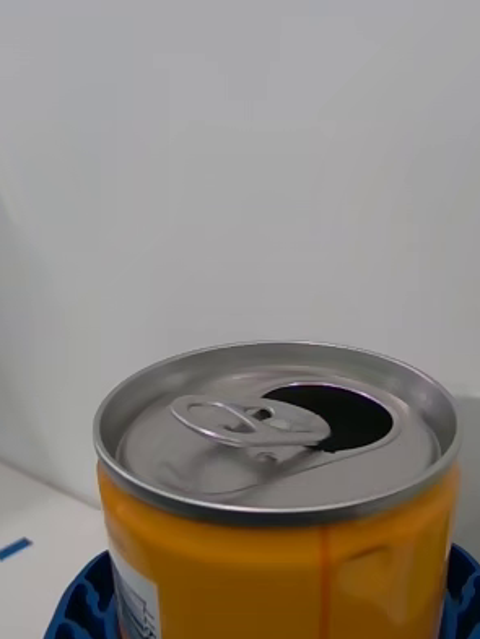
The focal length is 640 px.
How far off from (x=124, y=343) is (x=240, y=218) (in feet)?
0.634

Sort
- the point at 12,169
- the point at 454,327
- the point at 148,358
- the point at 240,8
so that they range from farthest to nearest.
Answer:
1. the point at 12,169
2. the point at 148,358
3. the point at 240,8
4. the point at 454,327

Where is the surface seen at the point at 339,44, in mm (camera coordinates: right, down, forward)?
(63, -174, 403)

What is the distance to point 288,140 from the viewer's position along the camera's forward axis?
44.3 cm

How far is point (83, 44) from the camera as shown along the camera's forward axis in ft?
1.821

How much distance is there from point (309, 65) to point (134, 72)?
0.560ft

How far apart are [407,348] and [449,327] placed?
0.113 ft

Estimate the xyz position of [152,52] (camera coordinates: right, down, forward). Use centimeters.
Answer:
(-6.8, -20.9, 50.7)

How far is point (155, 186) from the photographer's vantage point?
0.537 metres

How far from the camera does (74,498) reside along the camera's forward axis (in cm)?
73.1

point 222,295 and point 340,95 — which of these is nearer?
point 340,95

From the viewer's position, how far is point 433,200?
0.384 meters

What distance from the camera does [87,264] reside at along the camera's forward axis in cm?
62.0

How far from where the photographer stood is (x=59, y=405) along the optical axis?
2.334 ft

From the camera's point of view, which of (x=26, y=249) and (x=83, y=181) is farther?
(x=26, y=249)

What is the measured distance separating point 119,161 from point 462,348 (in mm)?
332

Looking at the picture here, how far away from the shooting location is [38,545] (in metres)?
0.645
